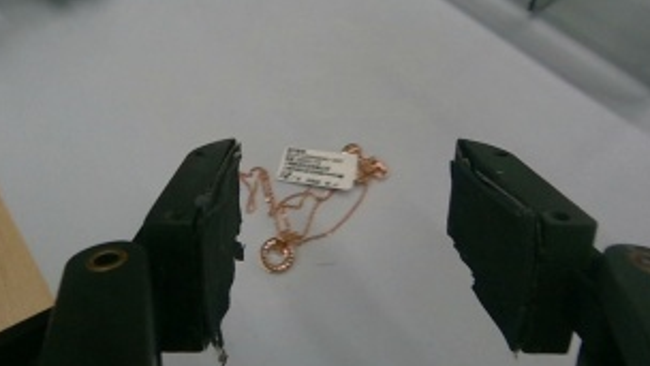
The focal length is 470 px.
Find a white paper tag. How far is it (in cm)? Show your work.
Pixel: (315, 168)
Endpoints: (282, 165), (356, 172)
Size in pixels = √((356 - 282)² + (172 - 165)²) = 74 px
True size ≈ 3.0 cm
Distance from the camera = focal length × true size / size in pixels = 470 × 3.0 / 74 = 19.1 cm
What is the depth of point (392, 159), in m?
0.183
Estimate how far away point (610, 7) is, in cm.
20.8
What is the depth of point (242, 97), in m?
0.203
